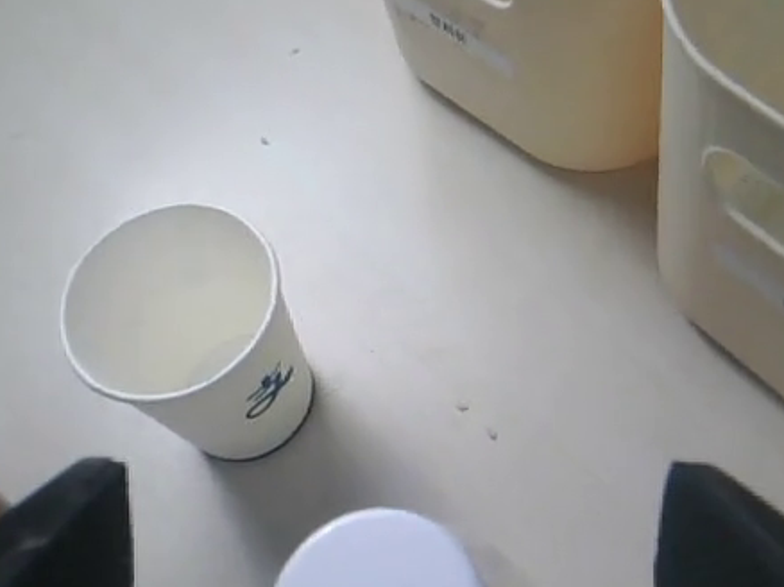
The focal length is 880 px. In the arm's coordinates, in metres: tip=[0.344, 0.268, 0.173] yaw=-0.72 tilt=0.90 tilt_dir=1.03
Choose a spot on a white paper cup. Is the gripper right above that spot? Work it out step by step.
White paper cup: pixel (178, 331)
Spot straight below the gripper: (445, 583)
Offset right in the picture ≈ -0.125 m
Offset up in the picture ≈ 0.126 m
Picture right, in the arm's axes = (cos(yaw), sin(yaw)) = (cos(-0.72), sin(-0.72)) = (0.752, -0.659)
Picture up, in the arm's axes = (-sin(yaw), cos(yaw)) = (0.659, 0.752)
Move = offset right × picture right + offset up × picture up = -0.125 × (0.752, -0.659) + 0.126 × (0.659, 0.752) = (-0.011, 0.177) m
Goal = tip + move = (0.344, 0.268) + (-0.011, 0.177) = (0.333, 0.445) m
Distance to move = √((-0.011)² + 0.177²) = 0.177 m
Lined up (within 0.02 m)? 0.177 ≥ 0.02, so no
